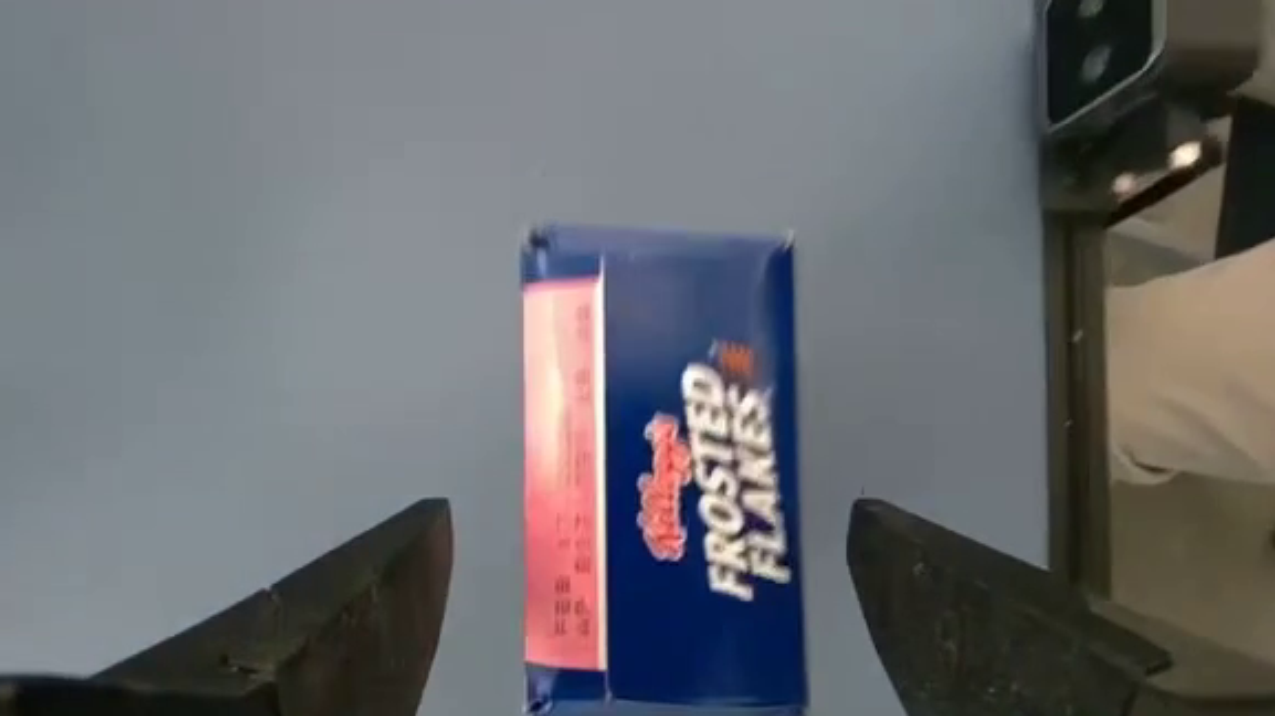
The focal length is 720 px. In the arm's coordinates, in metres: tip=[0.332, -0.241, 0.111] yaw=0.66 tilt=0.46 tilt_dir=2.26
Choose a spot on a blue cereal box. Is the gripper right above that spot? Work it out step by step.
Blue cereal box: at (659, 476)
Where the gripper would land: (653, 529)
Gap right in the image ≈ 0.000 m
Gap up in the image ≈ 0.008 m
Image right, in the arm's axes = (cos(yaw), sin(yaw)) = (cos(0.66), sin(0.66)) = (0.790, 0.613)
Image up, in the arm's axes = (-sin(yaw), cos(yaw)) = (-0.613, 0.790)
Move = gap right * image right + gap up * image up = 0.000 * (0.790, 0.613) + 0.008 * (-0.613, 0.790) = (-0.005, 0.006) m
Goal = tip + move = (0.332, -0.241) + (-0.005, 0.006) = (0.327, -0.235) m
Length of the move = sqrt((-0.005)^2 + 0.006^2) = 0.008 m
Lined up (within 0.02 m)? 0.008 < 0.02, so yes
